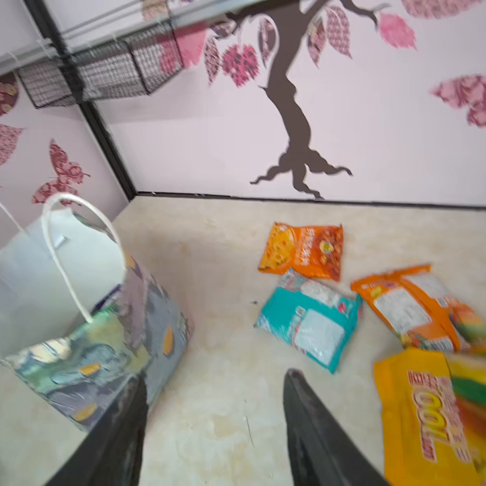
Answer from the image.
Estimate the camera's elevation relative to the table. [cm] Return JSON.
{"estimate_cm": 42.8}
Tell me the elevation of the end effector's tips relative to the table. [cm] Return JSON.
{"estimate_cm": 33.3}
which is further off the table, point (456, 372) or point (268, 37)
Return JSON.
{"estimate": "point (268, 37)"}
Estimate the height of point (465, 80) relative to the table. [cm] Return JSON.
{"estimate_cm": 20.8}
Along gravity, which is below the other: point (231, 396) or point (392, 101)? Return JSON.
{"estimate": "point (231, 396)"}
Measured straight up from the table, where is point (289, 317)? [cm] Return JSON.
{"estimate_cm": 3.3}
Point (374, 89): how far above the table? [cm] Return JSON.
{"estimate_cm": 21.4}
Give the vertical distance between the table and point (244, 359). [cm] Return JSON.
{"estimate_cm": 0.0}
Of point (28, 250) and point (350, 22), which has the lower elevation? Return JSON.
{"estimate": "point (28, 250)"}
